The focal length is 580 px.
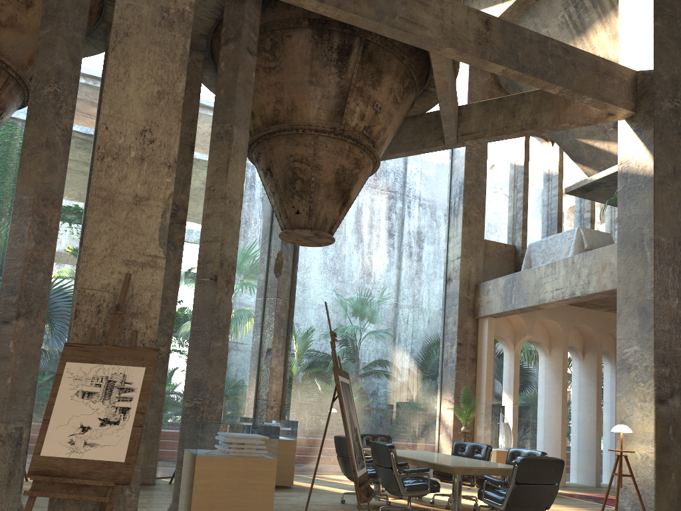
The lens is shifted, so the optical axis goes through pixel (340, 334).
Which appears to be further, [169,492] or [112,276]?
[169,492]

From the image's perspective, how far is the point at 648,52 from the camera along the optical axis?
27.1 feet

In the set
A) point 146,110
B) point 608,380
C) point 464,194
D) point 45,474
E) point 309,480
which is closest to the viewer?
point 45,474

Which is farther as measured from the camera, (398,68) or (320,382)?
(320,382)

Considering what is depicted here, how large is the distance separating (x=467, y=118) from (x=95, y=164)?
22.1 feet

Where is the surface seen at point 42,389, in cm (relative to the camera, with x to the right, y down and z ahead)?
(-1847, 341, 3627)

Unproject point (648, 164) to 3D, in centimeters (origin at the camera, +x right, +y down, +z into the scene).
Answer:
(424, -234, 804)

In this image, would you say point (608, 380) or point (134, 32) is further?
point (608, 380)

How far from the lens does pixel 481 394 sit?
11.8 m

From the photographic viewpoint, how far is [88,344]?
417 centimetres

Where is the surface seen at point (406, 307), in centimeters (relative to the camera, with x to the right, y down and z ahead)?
(628, -254, 5543)

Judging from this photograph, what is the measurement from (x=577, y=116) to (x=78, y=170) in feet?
138

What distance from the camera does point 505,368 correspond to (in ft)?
159

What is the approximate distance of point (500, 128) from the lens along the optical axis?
9.25m

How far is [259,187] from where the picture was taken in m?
47.8

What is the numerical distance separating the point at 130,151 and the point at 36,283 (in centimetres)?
190

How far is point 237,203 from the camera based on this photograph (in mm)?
6638

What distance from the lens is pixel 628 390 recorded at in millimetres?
7920

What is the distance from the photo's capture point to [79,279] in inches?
177

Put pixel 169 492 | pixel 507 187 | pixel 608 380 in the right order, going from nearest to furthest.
pixel 169 492, pixel 608 380, pixel 507 187

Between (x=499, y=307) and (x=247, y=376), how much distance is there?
38.1 metres

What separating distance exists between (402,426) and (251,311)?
51.6ft

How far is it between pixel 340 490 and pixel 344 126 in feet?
17.5
